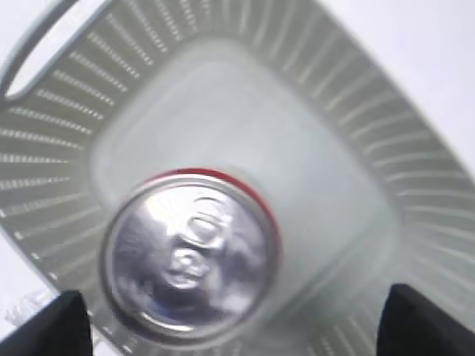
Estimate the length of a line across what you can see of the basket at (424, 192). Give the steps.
Actual span ≈ 16.3 cm
Edge pixels: (101, 334), (371, 60)
Apparent span = √((371 - 101)² + (334 - 60)²) = 385 px
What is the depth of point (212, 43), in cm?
26.9
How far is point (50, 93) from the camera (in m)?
0.218
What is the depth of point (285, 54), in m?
0.252
